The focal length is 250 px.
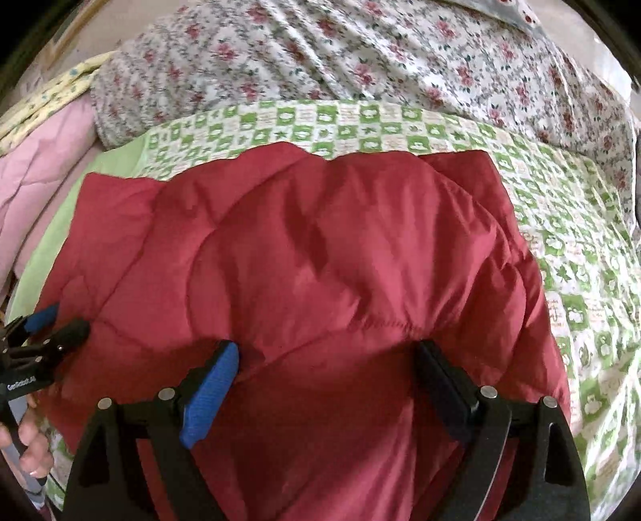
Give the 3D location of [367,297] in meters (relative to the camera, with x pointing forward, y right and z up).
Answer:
(0.104, 0.018, -0.010)

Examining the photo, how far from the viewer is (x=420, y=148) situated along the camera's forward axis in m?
0.333

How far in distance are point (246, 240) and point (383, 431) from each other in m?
0.108

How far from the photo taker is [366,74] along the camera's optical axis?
1.131 feet

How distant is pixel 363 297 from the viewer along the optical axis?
0.105m

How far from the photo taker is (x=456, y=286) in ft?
0.339

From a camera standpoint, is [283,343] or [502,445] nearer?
[502,445]

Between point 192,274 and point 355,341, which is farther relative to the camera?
point 192,274

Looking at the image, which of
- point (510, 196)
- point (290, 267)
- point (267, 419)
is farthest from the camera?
point (510, 196)

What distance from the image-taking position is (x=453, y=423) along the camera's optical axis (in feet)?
0.208

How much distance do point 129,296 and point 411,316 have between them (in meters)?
0.157

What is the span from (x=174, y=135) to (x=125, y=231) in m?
0.445

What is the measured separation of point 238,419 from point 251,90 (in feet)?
1.779

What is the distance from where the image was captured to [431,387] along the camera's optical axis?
0.273 ft

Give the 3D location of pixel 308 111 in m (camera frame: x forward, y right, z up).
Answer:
(0.390, -0.031, 0.306)

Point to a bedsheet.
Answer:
(568, 256)

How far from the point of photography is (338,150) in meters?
0.366

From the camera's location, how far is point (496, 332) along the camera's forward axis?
0.294 feet
